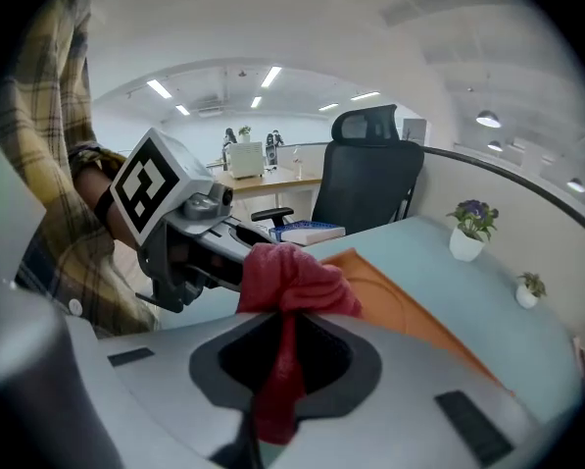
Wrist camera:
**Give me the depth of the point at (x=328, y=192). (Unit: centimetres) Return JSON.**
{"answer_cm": 76}

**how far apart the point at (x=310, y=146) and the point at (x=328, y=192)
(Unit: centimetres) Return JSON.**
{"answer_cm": 54}

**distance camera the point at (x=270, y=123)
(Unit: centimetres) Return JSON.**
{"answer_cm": 446}

